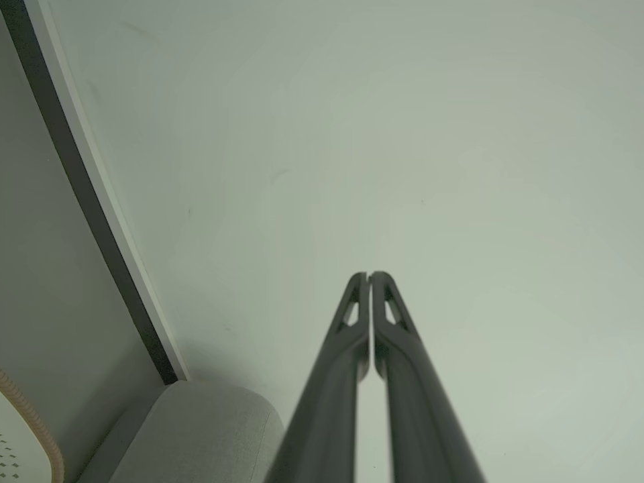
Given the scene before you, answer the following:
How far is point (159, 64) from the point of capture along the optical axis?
0.51 m

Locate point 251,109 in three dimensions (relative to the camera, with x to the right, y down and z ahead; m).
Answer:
(-0.105, -0.200, 0.517)

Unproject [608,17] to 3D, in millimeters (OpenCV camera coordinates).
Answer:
(388, -309, 395)

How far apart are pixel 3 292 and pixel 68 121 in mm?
273

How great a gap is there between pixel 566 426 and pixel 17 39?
140.1cm

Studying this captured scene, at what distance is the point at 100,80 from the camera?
0.53 metres

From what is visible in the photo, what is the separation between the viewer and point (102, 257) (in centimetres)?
67.2

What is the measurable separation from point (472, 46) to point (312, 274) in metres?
0.46

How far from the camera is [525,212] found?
535mm

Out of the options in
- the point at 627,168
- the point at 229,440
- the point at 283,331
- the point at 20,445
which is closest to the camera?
the point at 20,445

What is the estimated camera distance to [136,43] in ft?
1.62

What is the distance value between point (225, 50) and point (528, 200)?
531 mm

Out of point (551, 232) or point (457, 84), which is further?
point (551, 232)

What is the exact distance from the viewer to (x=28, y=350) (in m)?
0.52

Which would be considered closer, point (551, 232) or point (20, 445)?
point (20, 445)

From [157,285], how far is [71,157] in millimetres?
272

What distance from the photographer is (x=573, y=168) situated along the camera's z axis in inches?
19.27

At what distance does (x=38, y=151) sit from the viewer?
0.55 meters

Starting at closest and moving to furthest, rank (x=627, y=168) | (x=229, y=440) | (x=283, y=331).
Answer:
(x=627, y=168) → (x=229, y=440) → (x=283, y=331)

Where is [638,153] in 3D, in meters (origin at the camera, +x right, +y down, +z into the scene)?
(0.511, -0.146, 0.462)

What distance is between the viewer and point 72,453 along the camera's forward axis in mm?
579

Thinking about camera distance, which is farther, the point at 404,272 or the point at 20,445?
the point at 404,272

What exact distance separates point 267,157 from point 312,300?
0.30m
